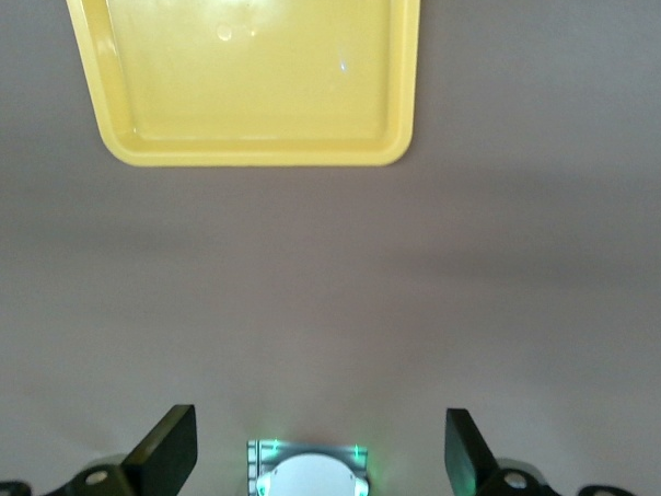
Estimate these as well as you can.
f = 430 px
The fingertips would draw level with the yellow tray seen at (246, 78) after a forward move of 0.32 m.
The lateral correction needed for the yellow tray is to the left.
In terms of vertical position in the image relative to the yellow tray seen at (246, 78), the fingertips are further down.
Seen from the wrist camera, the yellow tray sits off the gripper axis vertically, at 0.22 m up.
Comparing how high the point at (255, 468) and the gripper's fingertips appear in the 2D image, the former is lower.
